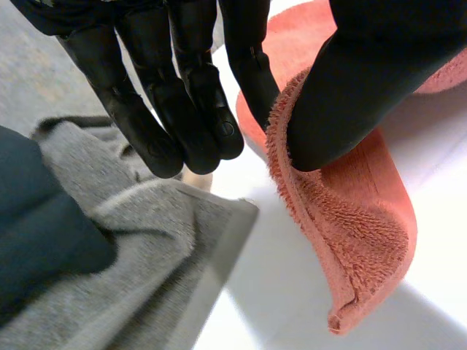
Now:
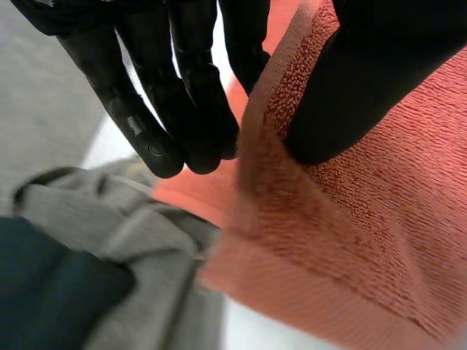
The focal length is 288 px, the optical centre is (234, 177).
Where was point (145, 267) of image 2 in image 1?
[130, 245]
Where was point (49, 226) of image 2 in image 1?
[57, 162]
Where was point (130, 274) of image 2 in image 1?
[112, 246]
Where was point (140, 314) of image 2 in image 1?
[100, 296]
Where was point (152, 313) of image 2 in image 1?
[114, 301]
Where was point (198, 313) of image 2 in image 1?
[166, 325]
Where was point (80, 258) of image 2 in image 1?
[63, 203]
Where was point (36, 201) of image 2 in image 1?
[61, 136]
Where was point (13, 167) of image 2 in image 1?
[68, 109]
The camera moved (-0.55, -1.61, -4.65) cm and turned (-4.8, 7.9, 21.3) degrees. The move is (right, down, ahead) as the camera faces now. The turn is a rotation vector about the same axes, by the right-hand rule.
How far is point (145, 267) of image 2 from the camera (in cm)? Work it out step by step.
Same point in image 1: (130, 245)
Lens distortion: small
Without the rotation = (130, 245) rotated by (4.8, -7.9, -21.3) degrees = (116, 265)
Parallax in x = 116 − 145 = -29 px
Pixels from centre = 116 − 234 = -118 px
Depth = (focal length × move right − pixels from centre × move ahead) ÷ parallax = (288 × (-0.55) − (-118) × (-4.65)) ÷ (-29) = (-158.4 − 548.7) ÷ (-29) = -707.1 ÷ (-29) = 24.4 cm
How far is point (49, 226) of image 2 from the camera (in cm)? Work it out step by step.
Same point in image 1: (57, 162)
Lens distortion: small
Without the rotation = (57, 162) rotated by (4.8, -7.9, -21.3) degrees = (1, 215)
Parallax in x = 1 − 49 = -48 px
Pixels from centre = 1 − 234 = -233 px
Depth = (focal length × move right − pixels from centre × move ahead) ÷ parallax = (288 × (-0.55) − (-233) × (-4.65)) ÷ (-48) = (-158.4 − 1083.45) ÷ (-48) = -1241.85 ÷ (-48) = 25.9 cm
